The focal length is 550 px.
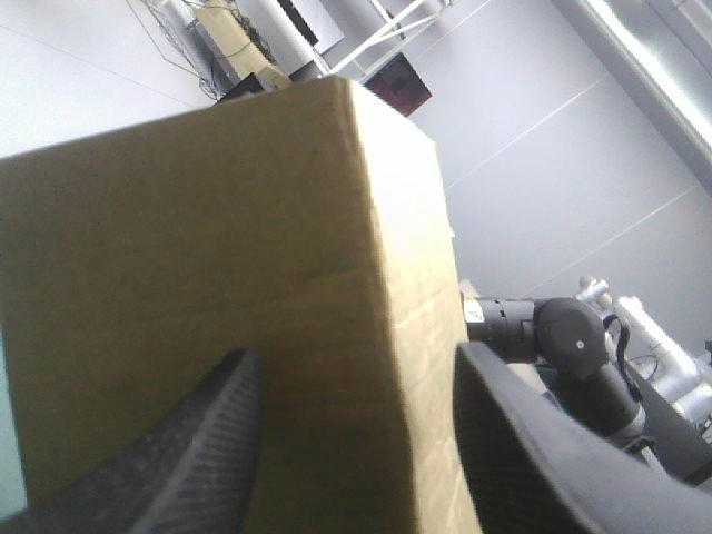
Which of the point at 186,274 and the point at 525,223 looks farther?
the point at 525,223

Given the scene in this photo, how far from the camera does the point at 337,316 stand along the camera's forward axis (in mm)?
115

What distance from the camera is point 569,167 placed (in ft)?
11.919

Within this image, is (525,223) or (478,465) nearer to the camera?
(478,465)

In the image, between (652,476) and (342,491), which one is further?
(342,491)

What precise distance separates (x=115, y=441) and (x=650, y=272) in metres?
3.875

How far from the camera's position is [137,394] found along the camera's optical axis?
128 millimetres

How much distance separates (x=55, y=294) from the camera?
0.427 feet

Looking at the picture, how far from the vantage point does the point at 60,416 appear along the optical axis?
0.440 ft

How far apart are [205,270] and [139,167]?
2.7 cm

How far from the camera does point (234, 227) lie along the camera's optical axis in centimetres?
11.8

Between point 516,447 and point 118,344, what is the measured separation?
0.091 meters

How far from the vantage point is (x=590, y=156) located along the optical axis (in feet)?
11.817

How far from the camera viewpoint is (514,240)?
3.736 m

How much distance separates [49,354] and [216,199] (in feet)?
0.190

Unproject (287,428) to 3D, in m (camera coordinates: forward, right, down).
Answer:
(0.120, -0.014, 0.041)

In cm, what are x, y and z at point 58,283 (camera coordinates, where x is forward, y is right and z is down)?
(13.0, -6.8, 1.0)

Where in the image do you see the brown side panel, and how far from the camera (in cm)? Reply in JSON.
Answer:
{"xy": [223, 255], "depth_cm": 12.0}
